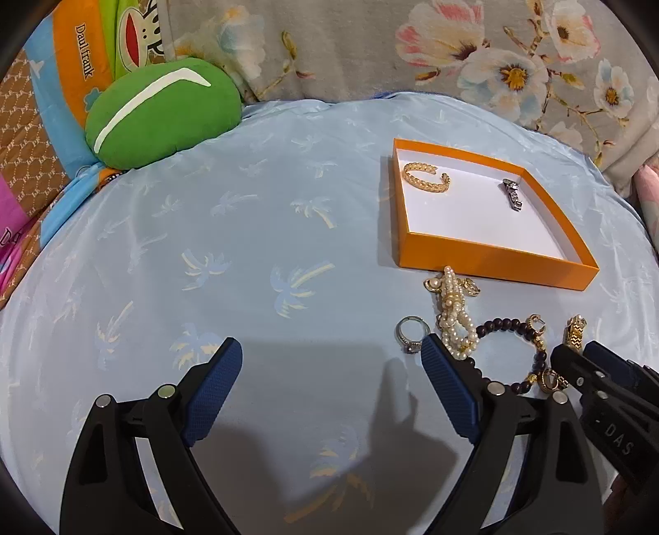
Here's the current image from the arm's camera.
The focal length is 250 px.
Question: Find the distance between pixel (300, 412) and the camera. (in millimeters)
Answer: 112 millimeters

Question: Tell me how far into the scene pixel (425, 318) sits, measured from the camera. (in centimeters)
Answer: 15.0 centimeters

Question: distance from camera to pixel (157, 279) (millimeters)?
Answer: 171 millimeters

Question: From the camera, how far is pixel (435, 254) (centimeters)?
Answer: 16.4 centimeters

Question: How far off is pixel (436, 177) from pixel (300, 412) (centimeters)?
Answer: 29.0 centimeters

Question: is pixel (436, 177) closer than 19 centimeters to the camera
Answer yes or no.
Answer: no

